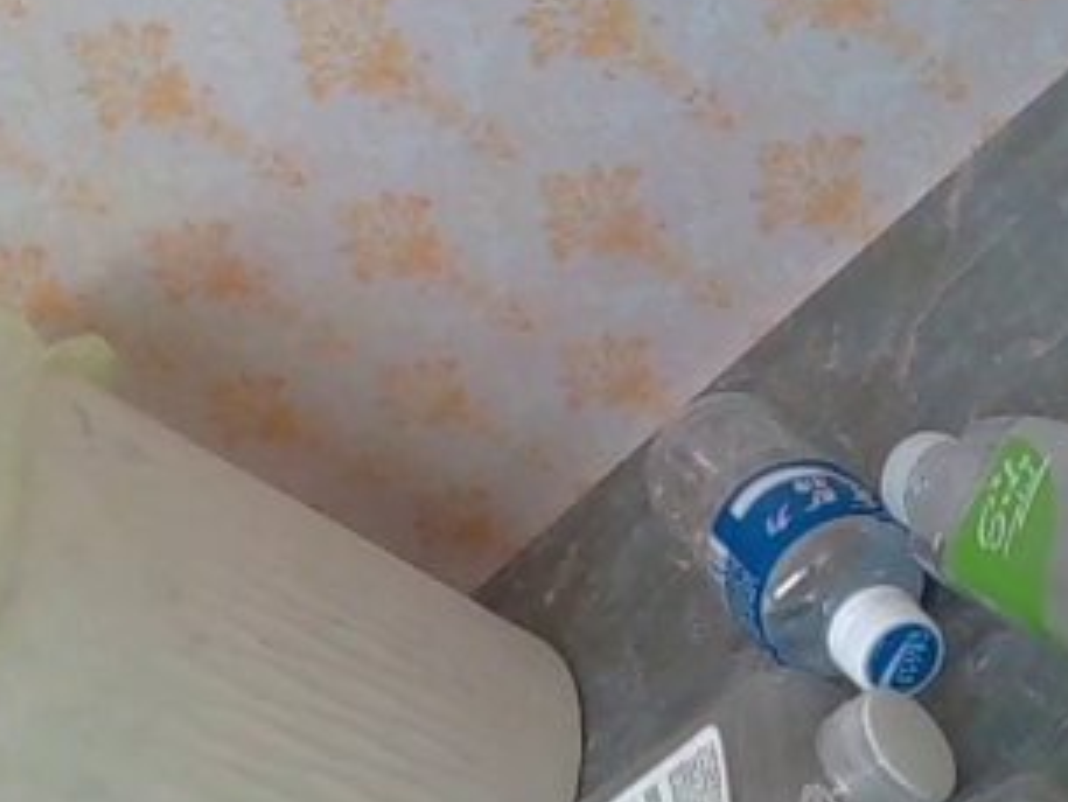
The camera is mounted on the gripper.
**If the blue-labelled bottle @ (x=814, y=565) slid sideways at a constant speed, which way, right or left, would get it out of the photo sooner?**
Right.

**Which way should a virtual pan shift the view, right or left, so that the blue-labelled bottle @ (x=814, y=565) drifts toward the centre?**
Right.

